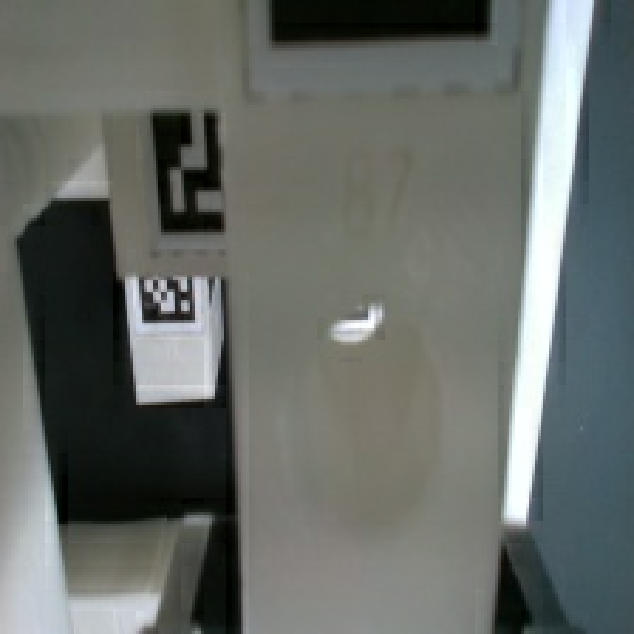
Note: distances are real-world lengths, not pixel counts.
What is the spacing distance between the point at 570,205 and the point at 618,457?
0.291ft

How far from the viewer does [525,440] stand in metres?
0.19

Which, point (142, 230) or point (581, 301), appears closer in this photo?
point (142, 230)

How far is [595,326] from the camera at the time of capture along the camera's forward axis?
0.22 metres

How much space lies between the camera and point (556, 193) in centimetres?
16.6

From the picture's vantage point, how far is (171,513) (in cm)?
23.5

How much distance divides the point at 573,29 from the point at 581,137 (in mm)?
52

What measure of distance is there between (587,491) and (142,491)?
9.18 inches

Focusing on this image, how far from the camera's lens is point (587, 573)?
9.89 inches

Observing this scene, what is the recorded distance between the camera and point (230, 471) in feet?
0.75

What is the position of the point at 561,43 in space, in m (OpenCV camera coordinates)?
(0.082, -0.051, 0.153)

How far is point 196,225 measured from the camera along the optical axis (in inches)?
3.50

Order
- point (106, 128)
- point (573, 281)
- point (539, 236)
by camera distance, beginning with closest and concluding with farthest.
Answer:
point (106, 128) < point (539, 236) < point (573, 281)

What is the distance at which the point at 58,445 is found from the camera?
222 mm

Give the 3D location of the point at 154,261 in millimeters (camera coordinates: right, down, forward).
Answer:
(-34, -6, 90)

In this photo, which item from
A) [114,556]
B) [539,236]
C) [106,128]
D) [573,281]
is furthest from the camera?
[114,556]

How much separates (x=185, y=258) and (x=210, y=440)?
144 mm

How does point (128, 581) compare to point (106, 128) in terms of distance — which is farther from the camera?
point (128, 581)

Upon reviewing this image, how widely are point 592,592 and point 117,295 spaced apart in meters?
0.27

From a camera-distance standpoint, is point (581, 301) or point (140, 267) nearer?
point (140, 267)

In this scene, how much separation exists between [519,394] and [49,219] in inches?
8.06

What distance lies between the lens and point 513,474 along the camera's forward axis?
196 mm

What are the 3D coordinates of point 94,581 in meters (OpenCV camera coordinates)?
(-0.119, 0.080, 0.236)
